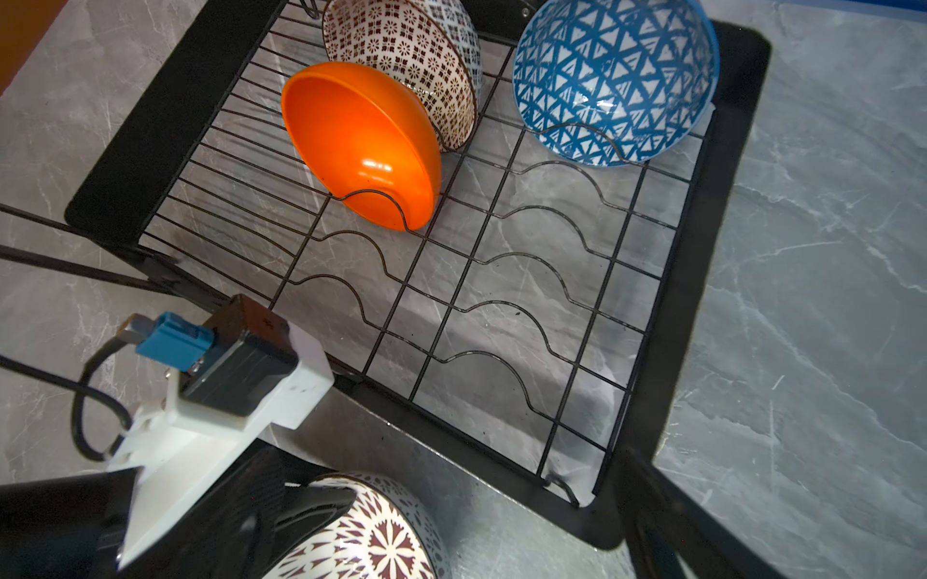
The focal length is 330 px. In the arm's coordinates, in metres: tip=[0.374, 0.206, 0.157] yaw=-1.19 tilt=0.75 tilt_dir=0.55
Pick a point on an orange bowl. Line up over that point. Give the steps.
Orange bowl: at (361, 140)
Spot straight below the gripper: (480, 412)
Error right in the picture ≈ -0.076 m
Error up in the picture ≈ 0.176 m
Picture right, in the arm's axes = (cos(yaw), sin(yaw)) = (cos(-1.19), sin(-1.19)) = (0.372, -0.928)
Picture up, in the arm's axes = (-sin(yaw), cos(yaw)) = (0.928, 0.372)
Move = error right × picture right + error up × picture up = -0.076 × (0.372, -0.928) + 0.176 × (0.928, 0.372) = (0.135, 0.136) m
Target = tip + move = (0.374, 0.206) + (0.135, 0.136) = (0.509, 0.342) m
Distance to move = √(0.135² + 0.136²) = 0.192 m
Lined up already (within 0.02 m)? 0.192 ≥ 0.02, so no
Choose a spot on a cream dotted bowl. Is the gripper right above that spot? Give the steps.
Cream dotted bowl: at (401, 54)
Spot straight below the gripper: (480, 412)
Error right in the picture ≈ -0.042 m
Error up in the picture ≈ 0.220 m
Picture right, in the arm's axes = (cos(yaw), sin(yaw)) = (cos(-1.19), sin(-1.19)) = (0.372, -0.928)
Picture up, in the arm's axes = (-sin(yaw), cos(yaw)) = (0.928, 0.372)
Move = error right × picture right + error up × picture up = -0.042 × (0.372, -0.928) + 0.220 × (0.928, 0.372) = (0.189, 0.121) m
Target = tip + move = (0.374, 0.206) + (0.189, 0.121) = (0.563, 0.327) m
Distance to move = √(0.189² + 0.121²) = 0.224 m
Lined up (within 0.02 m)? 0.224 ≥ 0.02, so no
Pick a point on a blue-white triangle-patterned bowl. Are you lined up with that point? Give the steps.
Blue-white triangle-patterned bowl: at (612, 80)
Spot straight below the gripper: (480, 412)
Error right in the picture ≈ 0.106 m
Error up in the picture ≈ 0.218 m
Picture right, in the arm's axes = (cos(yaw), sin(yaw)) = (cos(-1.19), sin(-1.19)) = (0.372, -0.928)
Picture up, in the arm's axes = (-sin(yaw), cos(yaw)) = (0.928, 0.372)
Move = error right × picture right + error up × picture up = 0.106 × (0.372, -0.928) + 0.218 × (0.928, 0.372) = (0.242, -0.017) m
Target = tip + move = (0.374, 0.206) + (0.242, -0.017) = (0.616, 0.189) m
Distance to move = √(0.242² + (-0.017)²) = 0.243 m
Lined up (within 0.02 m)? 0.243 ≥ 0.02, so no
